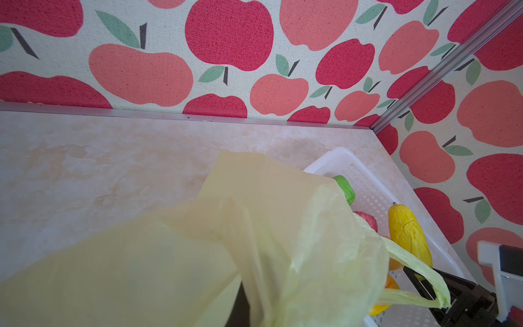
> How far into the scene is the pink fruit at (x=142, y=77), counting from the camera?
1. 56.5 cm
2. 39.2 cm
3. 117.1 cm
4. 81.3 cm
2.
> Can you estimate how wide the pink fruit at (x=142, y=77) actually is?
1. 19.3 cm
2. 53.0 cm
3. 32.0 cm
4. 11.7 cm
4.
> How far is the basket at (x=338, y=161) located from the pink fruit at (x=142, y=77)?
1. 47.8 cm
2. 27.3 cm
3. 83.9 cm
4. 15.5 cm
1.
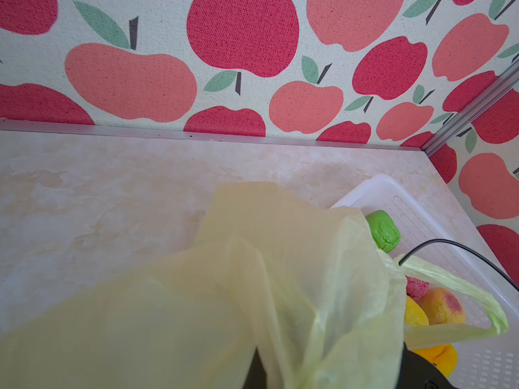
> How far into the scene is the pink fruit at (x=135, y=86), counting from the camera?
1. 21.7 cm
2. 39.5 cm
2.
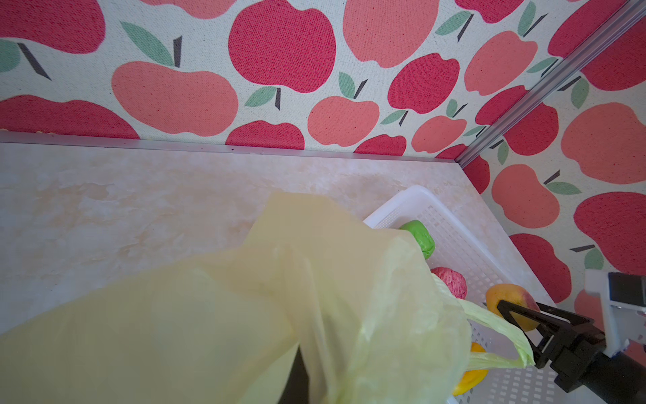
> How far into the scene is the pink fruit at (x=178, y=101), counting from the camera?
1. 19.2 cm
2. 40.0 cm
2.
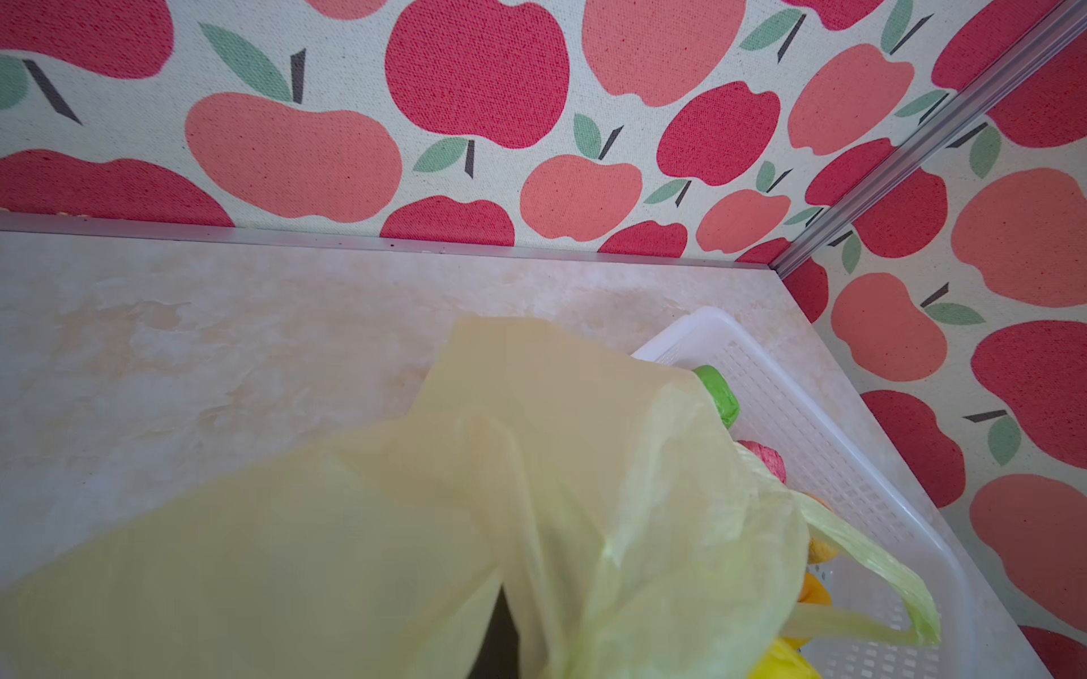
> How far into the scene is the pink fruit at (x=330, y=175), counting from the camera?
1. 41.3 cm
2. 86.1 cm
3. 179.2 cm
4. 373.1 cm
1.
